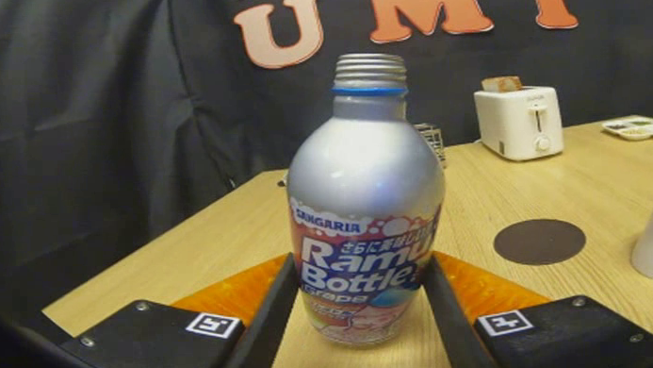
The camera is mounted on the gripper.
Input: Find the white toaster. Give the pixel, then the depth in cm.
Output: x=519, y=123, 49.4 centimetres
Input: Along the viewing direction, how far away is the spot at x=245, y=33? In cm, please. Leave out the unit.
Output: 98.7
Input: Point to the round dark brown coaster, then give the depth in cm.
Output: x=539, y=241, 27.2 centimetres
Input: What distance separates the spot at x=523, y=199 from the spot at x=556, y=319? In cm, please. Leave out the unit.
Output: 37.8
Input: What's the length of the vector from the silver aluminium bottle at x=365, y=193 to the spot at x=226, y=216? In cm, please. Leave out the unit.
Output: 59.8
